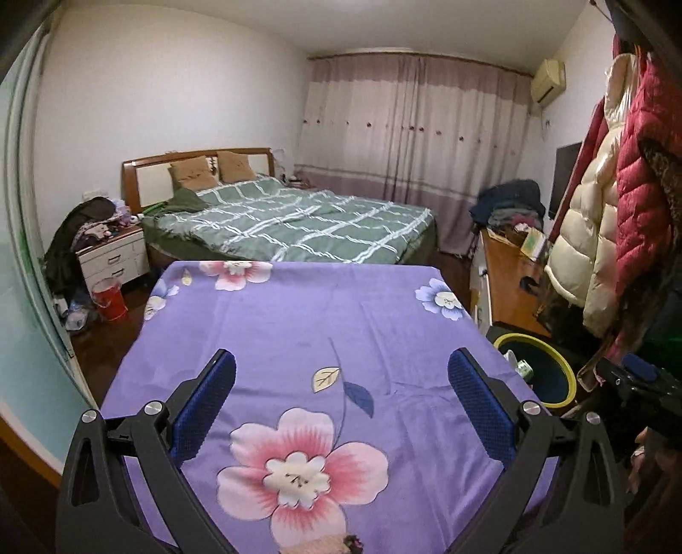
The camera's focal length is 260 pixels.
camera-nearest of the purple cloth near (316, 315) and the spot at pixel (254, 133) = purple cloth near (316, 315)
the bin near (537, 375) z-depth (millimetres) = 475
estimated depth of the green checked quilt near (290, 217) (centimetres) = 157.1
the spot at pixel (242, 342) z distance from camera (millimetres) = 368
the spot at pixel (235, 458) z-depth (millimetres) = 204
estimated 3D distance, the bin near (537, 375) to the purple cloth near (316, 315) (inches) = 22.0
